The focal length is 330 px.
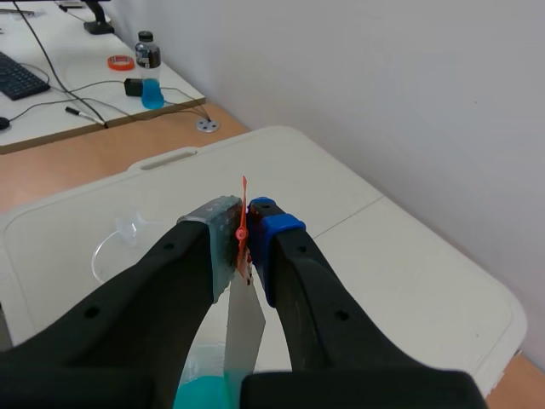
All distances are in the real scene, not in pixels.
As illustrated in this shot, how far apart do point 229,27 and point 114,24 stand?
2.875 feet

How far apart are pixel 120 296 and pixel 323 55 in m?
0.76

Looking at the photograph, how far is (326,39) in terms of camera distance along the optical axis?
70.7 cm

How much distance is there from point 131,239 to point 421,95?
0.54 metres

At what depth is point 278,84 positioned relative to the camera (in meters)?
0.87

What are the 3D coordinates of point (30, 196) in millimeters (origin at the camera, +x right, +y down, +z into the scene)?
(-561, -14, 746)

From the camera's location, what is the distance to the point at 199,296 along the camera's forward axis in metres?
0.10

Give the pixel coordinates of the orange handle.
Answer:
(243, 204)

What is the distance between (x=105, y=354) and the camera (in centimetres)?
5.9

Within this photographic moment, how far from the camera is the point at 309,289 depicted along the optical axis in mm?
73

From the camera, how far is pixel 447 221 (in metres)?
0.67

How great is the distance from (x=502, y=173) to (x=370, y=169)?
267mm

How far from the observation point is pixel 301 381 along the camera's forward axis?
0.140 ft

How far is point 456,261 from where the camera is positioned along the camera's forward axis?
0.52 metres

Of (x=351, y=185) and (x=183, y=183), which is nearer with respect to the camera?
(x=183, y=183)

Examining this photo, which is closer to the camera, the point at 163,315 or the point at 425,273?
the point at 163,315

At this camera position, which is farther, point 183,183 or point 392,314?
point 183,183

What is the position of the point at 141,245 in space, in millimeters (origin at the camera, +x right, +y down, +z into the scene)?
(-154, 49, 378)
